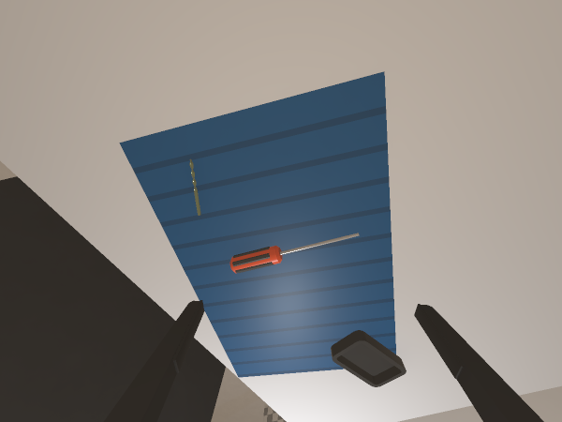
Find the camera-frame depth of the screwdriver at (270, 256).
23.7 cm
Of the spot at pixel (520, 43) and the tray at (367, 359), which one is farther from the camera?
The tray at (367, 359)
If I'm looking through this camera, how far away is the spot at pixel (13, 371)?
36.1 cm
